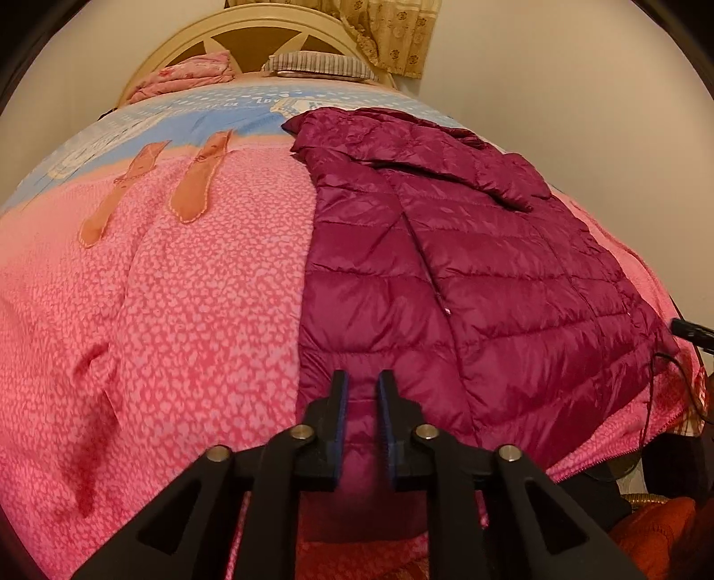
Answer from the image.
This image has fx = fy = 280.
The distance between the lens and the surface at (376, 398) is 11.8cm.
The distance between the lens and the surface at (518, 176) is 35.0cm.
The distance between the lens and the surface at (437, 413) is 11.4cm.
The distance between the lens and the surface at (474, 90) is 149.5cm.
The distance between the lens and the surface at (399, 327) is 14.1cm.
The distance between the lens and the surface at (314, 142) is 26.6cm.
